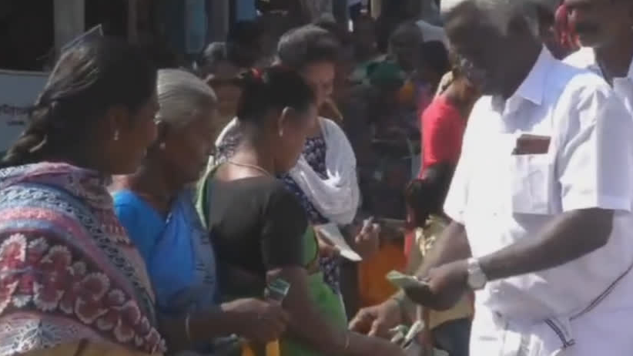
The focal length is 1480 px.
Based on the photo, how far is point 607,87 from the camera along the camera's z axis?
323 centimetres

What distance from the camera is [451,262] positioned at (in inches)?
140

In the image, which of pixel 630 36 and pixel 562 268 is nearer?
pixel 562 268

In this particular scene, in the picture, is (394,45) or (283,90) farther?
(394,45)

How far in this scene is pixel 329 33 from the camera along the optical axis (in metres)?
5.90

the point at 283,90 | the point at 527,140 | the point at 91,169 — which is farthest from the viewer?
the point at 283,90

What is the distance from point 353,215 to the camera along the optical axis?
5459 mm

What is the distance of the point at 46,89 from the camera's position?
9.09 ft

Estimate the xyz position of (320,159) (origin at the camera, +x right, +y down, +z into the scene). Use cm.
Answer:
(2, -7, 535)

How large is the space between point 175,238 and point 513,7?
35.5 inches

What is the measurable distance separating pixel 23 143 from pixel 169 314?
0.70 m

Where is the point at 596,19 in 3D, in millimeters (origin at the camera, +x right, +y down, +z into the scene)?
(742, -420, 3910)

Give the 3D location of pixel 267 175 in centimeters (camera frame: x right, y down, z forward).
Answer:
(-12, -1, 370)

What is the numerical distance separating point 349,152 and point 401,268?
689 mm

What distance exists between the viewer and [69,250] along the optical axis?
2.50m

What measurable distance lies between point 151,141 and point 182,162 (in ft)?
1.84

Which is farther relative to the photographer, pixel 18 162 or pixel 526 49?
pixel 526 49

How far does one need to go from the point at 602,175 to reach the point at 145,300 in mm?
1049

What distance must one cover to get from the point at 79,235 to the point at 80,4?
450cm

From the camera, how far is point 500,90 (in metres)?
3.25

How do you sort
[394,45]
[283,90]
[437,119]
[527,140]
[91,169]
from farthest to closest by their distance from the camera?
1. [394,45]
2. [437,119]
3. [283,90]
4. [527,140]
5. [91,169]

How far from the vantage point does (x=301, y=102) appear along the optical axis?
3842mm

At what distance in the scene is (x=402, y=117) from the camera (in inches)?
350
